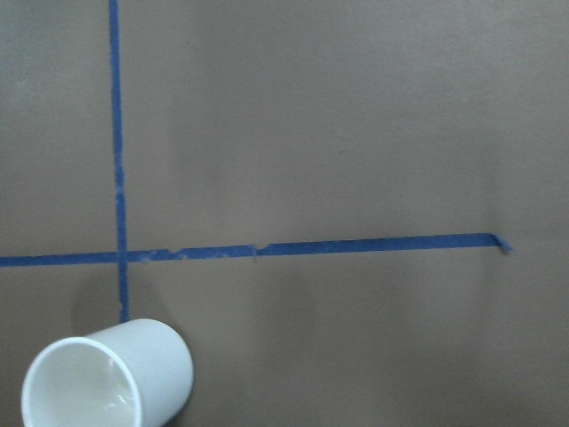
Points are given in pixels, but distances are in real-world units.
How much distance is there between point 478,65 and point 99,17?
1.103 feet

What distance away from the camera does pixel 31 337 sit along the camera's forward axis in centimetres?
39.2

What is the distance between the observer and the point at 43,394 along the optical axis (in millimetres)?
294

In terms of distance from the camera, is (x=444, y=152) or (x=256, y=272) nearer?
(x=444, y=152)

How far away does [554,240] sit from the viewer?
0.942ft

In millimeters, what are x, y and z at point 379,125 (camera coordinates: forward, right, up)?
(319, 73, 67)

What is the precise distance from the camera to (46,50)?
398 mm

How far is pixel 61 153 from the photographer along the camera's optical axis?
39.0 cm

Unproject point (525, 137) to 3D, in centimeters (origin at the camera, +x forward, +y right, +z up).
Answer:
(29.4, 17.2, 5.3)

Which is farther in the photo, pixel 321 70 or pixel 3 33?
pixel 3 33

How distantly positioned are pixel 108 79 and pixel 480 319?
374 mm

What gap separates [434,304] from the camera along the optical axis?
12.01 inches

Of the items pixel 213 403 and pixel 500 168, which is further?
pixel 213 403

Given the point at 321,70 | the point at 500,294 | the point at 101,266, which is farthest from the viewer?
the point at 101,266

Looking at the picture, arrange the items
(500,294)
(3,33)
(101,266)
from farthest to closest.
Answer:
(3,33)
(101,266)
(500,294)

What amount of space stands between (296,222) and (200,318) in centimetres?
11.7

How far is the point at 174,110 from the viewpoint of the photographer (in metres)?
0.362

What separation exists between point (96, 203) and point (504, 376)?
14.32 inches

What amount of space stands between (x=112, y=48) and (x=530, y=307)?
408 millimetres

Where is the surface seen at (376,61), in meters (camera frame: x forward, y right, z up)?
(0.321, 0.071, 0.117)

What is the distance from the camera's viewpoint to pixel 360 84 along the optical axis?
323 millimetres

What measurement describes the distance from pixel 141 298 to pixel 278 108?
204mm

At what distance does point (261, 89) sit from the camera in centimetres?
34.3
